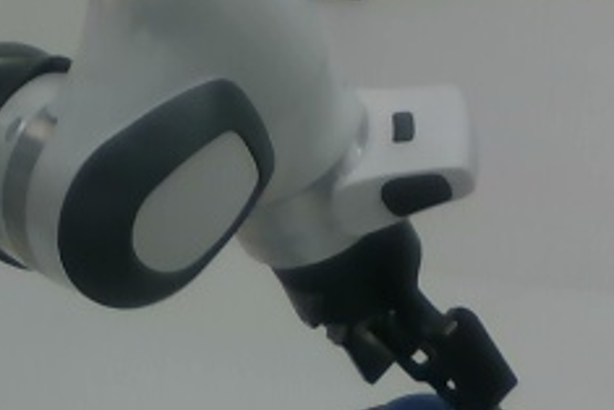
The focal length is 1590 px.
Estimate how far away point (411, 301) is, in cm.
81.5
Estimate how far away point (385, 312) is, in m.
0.811
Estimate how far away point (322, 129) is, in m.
0.737
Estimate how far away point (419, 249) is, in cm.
81.7
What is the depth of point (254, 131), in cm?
70.3
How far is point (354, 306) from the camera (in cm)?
80.6
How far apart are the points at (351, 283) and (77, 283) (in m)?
0.168
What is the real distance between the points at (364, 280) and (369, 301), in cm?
1.4
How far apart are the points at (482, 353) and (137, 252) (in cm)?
22.3
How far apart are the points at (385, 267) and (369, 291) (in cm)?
1.4
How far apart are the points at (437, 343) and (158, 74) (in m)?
0.219
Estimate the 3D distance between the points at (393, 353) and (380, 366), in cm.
10.1
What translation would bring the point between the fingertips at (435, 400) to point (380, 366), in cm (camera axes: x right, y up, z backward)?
-2.6, 1.9, -3.0
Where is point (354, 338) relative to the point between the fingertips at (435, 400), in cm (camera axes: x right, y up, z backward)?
-4.5, 3.6, -1.0
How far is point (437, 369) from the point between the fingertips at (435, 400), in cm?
7.6
